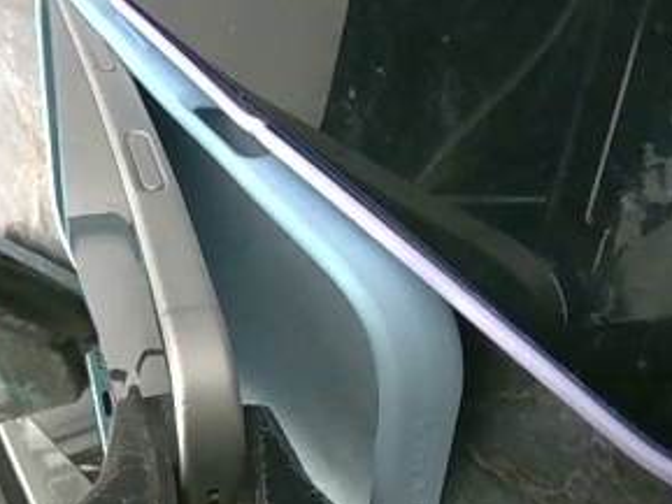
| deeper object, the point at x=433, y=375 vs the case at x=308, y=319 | case at x=308, y=319 |
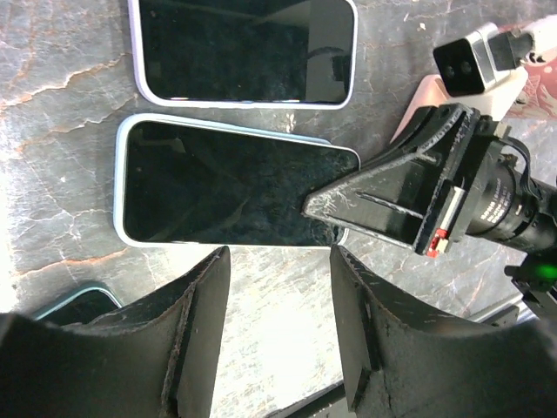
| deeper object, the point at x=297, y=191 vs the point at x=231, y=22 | point at x=297, y=191 |
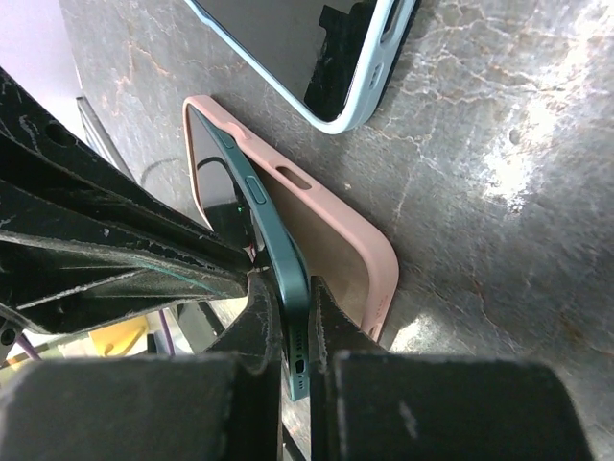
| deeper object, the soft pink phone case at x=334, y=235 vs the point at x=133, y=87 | point at x=133, y=87 |
